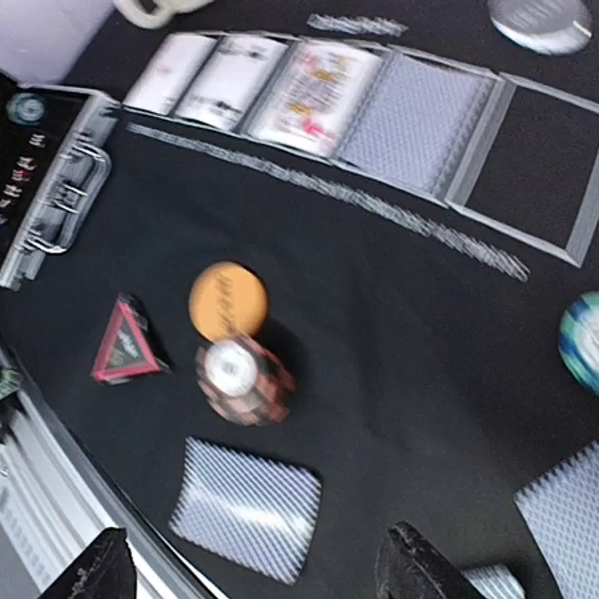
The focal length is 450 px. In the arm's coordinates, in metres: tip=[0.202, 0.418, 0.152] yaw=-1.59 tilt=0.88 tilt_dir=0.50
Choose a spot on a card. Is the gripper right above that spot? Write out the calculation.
Card: pixel (184, 52)
Spot straight below the gripper: (398, 489)
Error right in the image ≈ -0.137 m
Error up in the image ≈ 0.360 m
Image right, in the arm's axes = (cos(yaw), sin(yaw)) = (cos(-1.59), sin(-1.59)) = (-0.019, -1.000)
Image up, in the arm's axes = (-sin(yaw), cos(yaw)) = (1.000, -0.019)
Move = error right · image right + error up · image up = -0.137 · (-0.019, -1.000) + 0.360 · (1.000, -0.019) = (0.363, 0.130) m
Goal = tip + move = (0.202, 0.418) + (0.363, 0.130) = (0.565, 0.548) m
Length of the move = √(0.363² + 0.130²) = 0.386 m
Lined up (within 0.02 m)? 0.386 ≥ 0.02, so no
